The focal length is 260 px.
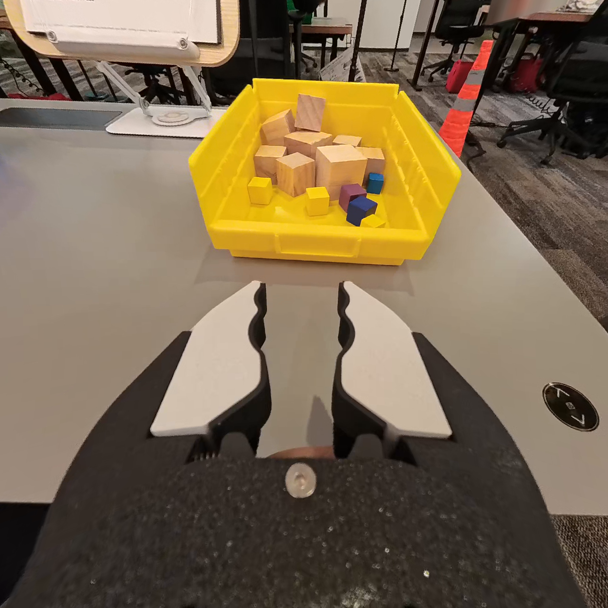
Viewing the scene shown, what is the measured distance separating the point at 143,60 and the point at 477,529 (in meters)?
0.610

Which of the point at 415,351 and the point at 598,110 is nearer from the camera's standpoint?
the point at 415,351

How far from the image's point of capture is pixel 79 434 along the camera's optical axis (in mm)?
170

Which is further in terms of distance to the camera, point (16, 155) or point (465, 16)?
point (465, 16)

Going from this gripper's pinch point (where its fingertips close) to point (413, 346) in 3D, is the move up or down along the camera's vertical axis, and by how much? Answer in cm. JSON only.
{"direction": "down", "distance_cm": 2.4}

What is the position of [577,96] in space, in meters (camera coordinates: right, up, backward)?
(1.951, 1.479, -1.818)

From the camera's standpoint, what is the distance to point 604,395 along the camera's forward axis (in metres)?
0.193

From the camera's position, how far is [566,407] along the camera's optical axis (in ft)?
0.616

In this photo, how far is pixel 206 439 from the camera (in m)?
0.062

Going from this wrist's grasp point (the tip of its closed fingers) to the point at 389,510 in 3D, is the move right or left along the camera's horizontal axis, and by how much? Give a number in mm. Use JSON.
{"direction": "right", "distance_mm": 16}

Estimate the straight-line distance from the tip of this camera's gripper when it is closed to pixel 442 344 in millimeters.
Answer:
149

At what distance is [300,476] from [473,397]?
0.051 metres

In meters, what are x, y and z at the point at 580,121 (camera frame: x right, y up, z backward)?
(2.330, 1.535, -2.149)

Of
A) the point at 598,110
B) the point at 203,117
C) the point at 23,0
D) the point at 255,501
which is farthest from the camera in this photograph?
the point at 598,110

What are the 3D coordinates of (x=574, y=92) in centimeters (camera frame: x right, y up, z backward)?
(194.3, 151.7, -183.4)

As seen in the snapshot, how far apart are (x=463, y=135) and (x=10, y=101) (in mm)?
1998

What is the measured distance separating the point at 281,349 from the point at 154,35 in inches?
19.83

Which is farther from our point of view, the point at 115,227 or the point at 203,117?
the point at 203,117

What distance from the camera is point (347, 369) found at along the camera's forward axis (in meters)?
0.078

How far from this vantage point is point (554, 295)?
25.7 centimetres

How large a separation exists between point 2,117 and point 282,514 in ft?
2.950

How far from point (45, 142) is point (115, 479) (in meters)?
0.681

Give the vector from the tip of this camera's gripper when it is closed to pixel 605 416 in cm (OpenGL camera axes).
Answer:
(21.9, -9.1, -4.1)

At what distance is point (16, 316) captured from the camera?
227 mm

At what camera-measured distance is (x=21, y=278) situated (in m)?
0.255

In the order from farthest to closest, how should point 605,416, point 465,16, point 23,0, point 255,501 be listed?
point 465,16 > point 23,0 > point 605,416 > point 255,501

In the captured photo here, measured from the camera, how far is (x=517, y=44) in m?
3.554
